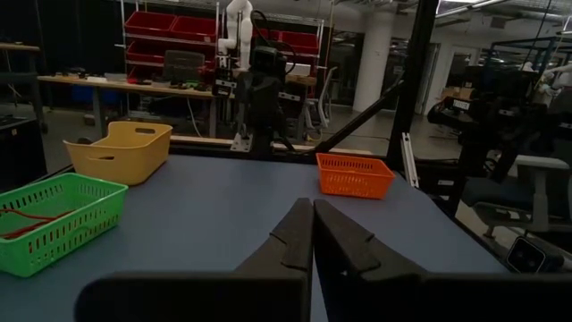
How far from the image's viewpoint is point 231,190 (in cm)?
56.7

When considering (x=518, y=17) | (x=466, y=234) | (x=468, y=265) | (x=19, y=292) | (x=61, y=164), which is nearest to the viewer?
(x=19, y=292)

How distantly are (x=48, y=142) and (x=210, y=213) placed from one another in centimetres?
369.9

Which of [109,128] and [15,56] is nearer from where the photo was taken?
[109,128]

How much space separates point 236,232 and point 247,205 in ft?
0.28

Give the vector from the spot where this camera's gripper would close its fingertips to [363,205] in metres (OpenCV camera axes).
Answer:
(0.137, 0.062, 0.453)

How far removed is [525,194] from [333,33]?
3.87 meters

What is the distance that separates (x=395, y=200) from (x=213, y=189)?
37.3 centimetres

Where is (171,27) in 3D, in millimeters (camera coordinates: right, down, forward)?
(-1415, -1652, 3484)

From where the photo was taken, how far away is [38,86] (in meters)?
3.25

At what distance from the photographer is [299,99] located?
58.0 centimetres

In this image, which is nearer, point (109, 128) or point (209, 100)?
point (109, 128)

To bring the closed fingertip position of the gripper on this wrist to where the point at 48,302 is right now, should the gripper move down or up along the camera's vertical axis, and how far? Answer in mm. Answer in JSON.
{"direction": "down", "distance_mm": 119}

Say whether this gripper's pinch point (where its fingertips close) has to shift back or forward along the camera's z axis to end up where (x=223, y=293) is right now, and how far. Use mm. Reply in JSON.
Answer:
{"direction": "back", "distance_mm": 73}

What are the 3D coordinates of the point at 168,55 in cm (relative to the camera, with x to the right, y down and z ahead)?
(-134.0, -121.8, 322.9)

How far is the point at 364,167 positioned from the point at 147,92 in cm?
255.2

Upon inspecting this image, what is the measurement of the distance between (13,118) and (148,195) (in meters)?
2.31

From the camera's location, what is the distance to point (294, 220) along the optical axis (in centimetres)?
8.6

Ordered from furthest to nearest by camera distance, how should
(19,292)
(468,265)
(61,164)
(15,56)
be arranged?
(15,56), (61,164), (468,265), (19,292)

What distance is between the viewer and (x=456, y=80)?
469.3 centimetres

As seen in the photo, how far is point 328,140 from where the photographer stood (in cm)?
76.7

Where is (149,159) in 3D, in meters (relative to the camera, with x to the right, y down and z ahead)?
(-0.274, -0.008, 0.572)

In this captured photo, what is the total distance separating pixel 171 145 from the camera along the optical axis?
0.77 m

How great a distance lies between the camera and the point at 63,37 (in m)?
3.44

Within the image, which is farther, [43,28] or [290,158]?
[43,28]

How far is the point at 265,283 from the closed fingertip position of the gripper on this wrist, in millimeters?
75

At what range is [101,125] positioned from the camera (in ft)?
10.28
